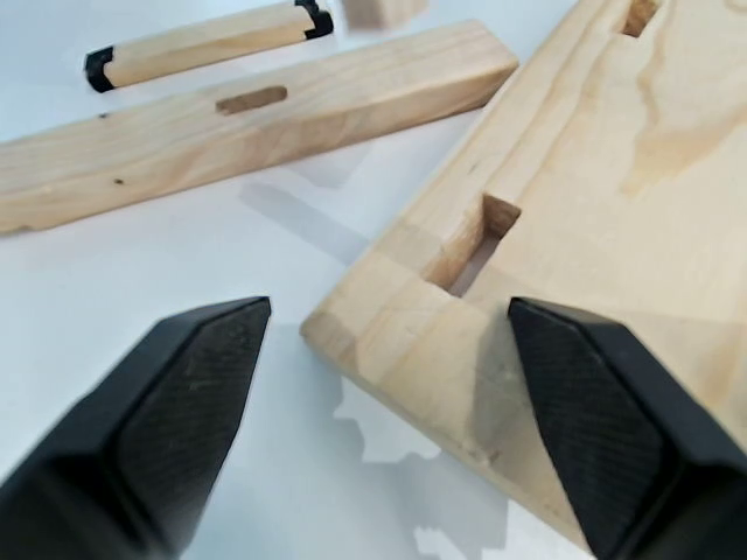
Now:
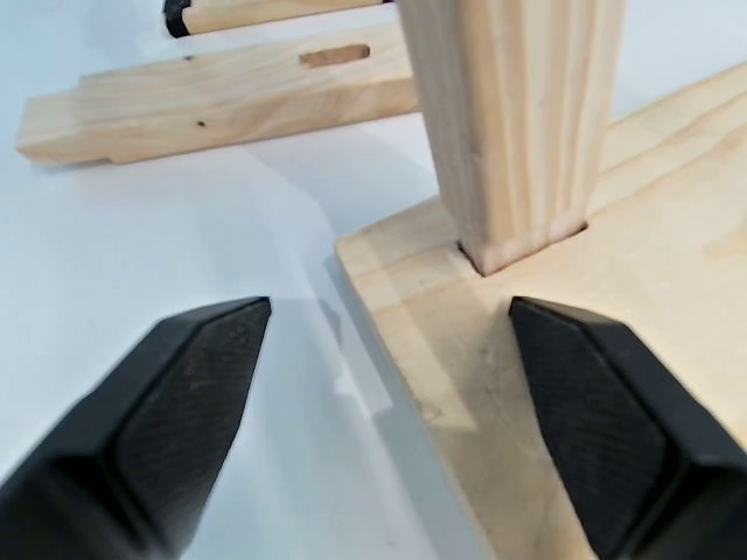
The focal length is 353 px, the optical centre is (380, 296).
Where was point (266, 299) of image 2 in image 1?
on the gripper
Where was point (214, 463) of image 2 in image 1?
on the gripper
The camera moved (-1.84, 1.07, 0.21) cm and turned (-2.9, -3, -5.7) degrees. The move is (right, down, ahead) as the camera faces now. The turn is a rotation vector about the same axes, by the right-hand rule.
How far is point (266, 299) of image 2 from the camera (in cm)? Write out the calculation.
Match in image 1: it moves with the camera, so can't triangulate
Depth ~ 9.3 cm
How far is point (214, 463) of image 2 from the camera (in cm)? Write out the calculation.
Match in image 1: it moves with the camera, so can't triangulate
Depth ~ 7.2 cm
